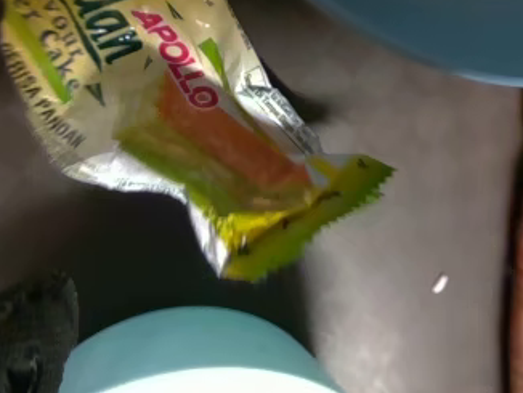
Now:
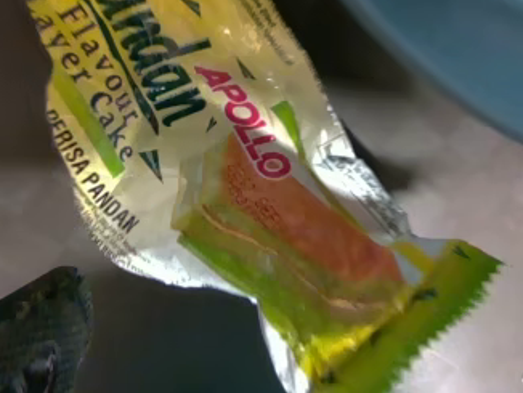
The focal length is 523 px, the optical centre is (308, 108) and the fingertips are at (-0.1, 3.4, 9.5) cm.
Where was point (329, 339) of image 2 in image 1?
[245, 216]
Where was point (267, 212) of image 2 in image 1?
[197, 135]
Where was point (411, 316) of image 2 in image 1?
[318, 209]
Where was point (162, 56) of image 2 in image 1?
[103, 3]
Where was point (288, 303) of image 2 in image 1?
[212, 194]
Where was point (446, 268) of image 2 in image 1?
[349, 176]
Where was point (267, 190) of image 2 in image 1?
[197, 117]
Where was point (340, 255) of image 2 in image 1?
[260, 169]
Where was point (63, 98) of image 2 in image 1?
[15, 33]
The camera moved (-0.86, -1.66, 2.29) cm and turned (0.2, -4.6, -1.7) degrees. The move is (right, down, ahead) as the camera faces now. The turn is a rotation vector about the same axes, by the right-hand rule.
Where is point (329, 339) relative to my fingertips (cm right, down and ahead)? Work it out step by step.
Same point in image 1: (245, 216)
Lens distortion: small
Corrected for the turn = (245, 216) rotated by (-0.2, 4.6, 1.7) degrees = (284, 216)
Parallax in y = 216 - 339 = -123 px
Pixels from centre = 216 - 108 = 108 px
Depth = (focal length × move down - pixels from centre × move ahead) / parallax = (523 × (-1.66) - 108 × 2.29) / (-123) = (-868.18 - 247.32) / (-123) = -1115.5 / (-123) = 9.1 cm
Right of the camera = (x - centre x) × depth / focal length = (329 - 308) × 9.1 / 523 = 0.4 cm
Down from the camera = (y - centre y) × depth / focal length = (339 - 108) × 9.1 / 523 = 4.0 cm
From the fingertips = (right, down, depth) - fingertips = (0.4, 4.0, 9.1) - (-0.1, 3.4, 9.5) = (0.5, 0.6, -0.4) cm
Is that point where the fingertips would close? yes
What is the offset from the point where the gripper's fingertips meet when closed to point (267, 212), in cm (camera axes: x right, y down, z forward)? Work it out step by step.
Same point in image 1: (197, 135)
Lens distortion: small
Corrected for the turn = (197, 135) rotated by (-0.2, 4.6, 1.7) degrees = (239, 134)
Parallax in y = 134 - 212 = -78 px
Pixels from centre = 134 - 108 = 26 px
Depth = (focal length × move down - pixels from centre × move ahead) / parallax = (523 × (-1.66) - 26 × 2.29) / (-78) = (-868.18 - 59.54) / (-78) = -927.72 / (-78) = 11.9 cm
Right of the camera = (x - centre x) × depth / focal length = (267 - 308) × 11.9 / 523 = -0.9 cm
Down from the camera = (y - centre y) × depth / focal length = (212 - 108) × 11.9 / 523 = 2.4 cm
From the fingertips = (right, down, depth) - fingertips = (-0.9, 2.4, 11.9) - (-0.1, 3.4, 9.5) = (-0.8, -1.0, 2.4) cm
Is that point where the fingertips would close? no
